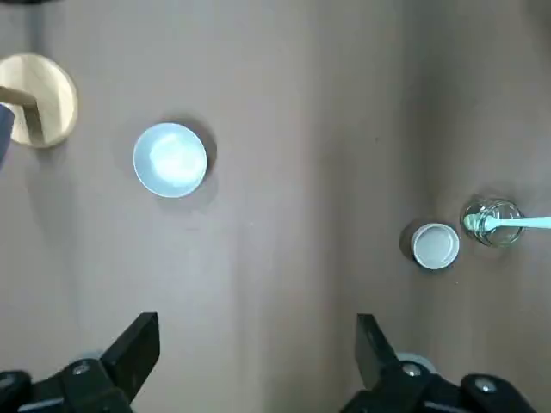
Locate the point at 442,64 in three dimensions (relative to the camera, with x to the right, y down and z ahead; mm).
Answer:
(286, -255, 574)

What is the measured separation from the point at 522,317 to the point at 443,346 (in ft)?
0.532

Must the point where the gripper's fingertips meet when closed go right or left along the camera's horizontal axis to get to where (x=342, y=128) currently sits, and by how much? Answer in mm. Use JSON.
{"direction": "right", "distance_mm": 123}

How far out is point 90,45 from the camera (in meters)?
0.557

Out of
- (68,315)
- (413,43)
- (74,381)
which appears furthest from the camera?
(68,315)

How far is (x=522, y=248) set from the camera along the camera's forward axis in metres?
0.627

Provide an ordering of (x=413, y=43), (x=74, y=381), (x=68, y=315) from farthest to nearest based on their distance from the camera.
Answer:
(x=68, y=315), (x=413, y=43), (x=74, y=381)

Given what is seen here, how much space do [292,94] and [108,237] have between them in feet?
1.373

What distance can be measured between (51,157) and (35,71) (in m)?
0.142

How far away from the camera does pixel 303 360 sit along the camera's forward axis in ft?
2.135

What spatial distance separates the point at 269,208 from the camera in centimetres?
60.5

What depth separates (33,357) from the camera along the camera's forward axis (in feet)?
2.093

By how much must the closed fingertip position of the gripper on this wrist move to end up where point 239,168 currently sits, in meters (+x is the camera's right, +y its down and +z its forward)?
(-0.058, -0.127, 0.437)

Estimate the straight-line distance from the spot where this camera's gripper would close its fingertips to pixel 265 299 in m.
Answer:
0.489

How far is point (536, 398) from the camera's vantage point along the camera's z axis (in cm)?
67.6

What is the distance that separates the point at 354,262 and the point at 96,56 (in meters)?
0.578

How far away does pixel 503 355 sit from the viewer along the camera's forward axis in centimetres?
66.0

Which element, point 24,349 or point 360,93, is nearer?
point 360,93

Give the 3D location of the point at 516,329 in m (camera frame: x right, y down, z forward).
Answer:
(0.471, 0.234, 0.652)

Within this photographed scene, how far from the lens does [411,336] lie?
64.8 centimetres

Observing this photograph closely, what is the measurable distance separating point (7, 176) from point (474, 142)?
2.741 ft

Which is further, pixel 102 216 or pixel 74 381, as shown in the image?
pixel 102 216

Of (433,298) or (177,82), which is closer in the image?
(177,82)

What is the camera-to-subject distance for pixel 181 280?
0.622 meters

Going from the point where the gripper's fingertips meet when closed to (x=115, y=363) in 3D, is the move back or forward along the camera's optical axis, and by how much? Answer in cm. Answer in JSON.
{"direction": "back", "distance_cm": 4.9}

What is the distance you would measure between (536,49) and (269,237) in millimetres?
568

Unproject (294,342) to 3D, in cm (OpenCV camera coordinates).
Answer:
(3.5, 25.3, 64.5)
